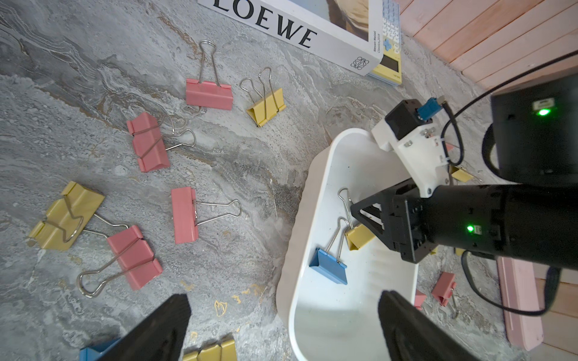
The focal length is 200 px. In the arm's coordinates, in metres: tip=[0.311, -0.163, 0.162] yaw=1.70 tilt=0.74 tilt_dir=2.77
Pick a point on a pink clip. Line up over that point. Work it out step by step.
Pink clip: at (442, 292)
Going straight down, the gripper lands at: (231, 254)
Offset right in the picture ≈ 0.350 m
Offset up in the picture ≈ -0.077 m
Picture right, in the arm's axes = (cos(yaw), sin(yaw)) = (cos(1.70), sin(1.70)) = (-0.129, 0.992)
Picture up, in the arm's axes = (-sin(yaw), cos(yaw)) = (-0.992, -0.129)
Move = offset right · picture right + offset up · picture up = 0.350 · (-0.129, 0.992) + (-0.077) · (-0.992, -0.129) = (0.031, 0.357) m
Target = tip + move = (0.311, -0.163) + (0.031, 0.357) = (0.342, 0.194) m
Length of the move = √(0.031² + 0.357²) = 0.358 m
Lined up before moving (within 0.02 m)? 0.358 ≥ 0.02, so no
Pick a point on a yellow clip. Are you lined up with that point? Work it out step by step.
Yellow clip: at (71, 211)
Going straight down, the gripper lands at: (231, 254)
Offset right in the picture ≈ -0.132 m
Offset up in the picture ≈ 0.042 m
Picture right, in the arm's axes = (cos(yaw), sin(yaw)) = (cos(1.70), sin(1.70)) = (-0.129, 0.992)
Picture up, in the arm's axes = (-sin(yaw), cos(yaw)) = (-0.992, -0.129)
Move = offset right · picture right + offset up · picture up = -0.132 · (-0.129, 0.992) + 0.042 · (-0.992, -0.129) = (-0.025, -0.136) m
Target = tip + move = (0.311, -0.163) + (-0.025, -0.136) = (0.286, -0.299) m
Length of the move = √((-0.025)² + (-0.136)²) = 0.138 m
Lined up (within 0.02 m)? 0.138 ≥ 0.02, so no
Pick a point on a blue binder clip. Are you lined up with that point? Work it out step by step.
Blue binder clip: at (328, 265)
Going straight down, the gripper lands at: (231, 254)
Offset right in the picture ≈ 0.117 m
Offset up in the picture ≈ -0.017 m
Picture right, in the arm's axes = (cos(yaw), sin(yaw)) = (cos(1.70), sin(1.70)) = (-0.129, 0.992)
Picture up, in the arm's axes = (-sin(yaw), cos(yaw)) = (-0.992, -0.129)
Move = offset right · picture right + offset up · picture up = 0.117 · (-0.129, 0.992) + (-0.017) · (-0.992, -0.129) = (0.002, 0.118) m
Target = tip + move = (0.311, -0.163) + (0.002, 0.118) = (0.313, -0.045) m
Length of the move = √(0.002² + 0.118²) = 0.118 m
Lined up (within 0.02 m)? 0.118 ≥ 0.02, so no
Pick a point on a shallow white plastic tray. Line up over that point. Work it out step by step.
Shallow white plastic tray: at (328, 313)
Going straight down, the gripper lands at: (231, 254)
Offset right in the picture ≈ 0.127 m
Offset up in the picture ≈ -0.077 m
Picture right, in the arm's axes = (cos(yaw), sin(yaw)) = (cos(1.70), sin(1.70)) = (-0.129, 0.992)
Picture up, in the arm's axes = (-sin(yaw), cos(yaw)) = (-0.992, -0.129)
Move = offset right · picture right + offset up · picture up = 0.127 · (-0.129, 0.992) + (-0.077) · (-0.992, -0.129) = (0.060, 0.136) m
Target = tip + move = (0.311, -0.163) + (0.060, 0.136) = (0.371, -0.027) m
Length of the move = √(0.060² + 0.136²) = 0.149 m
Lined up before moving (within 0.02 m)? 0.149 ≥ 0.02, so no
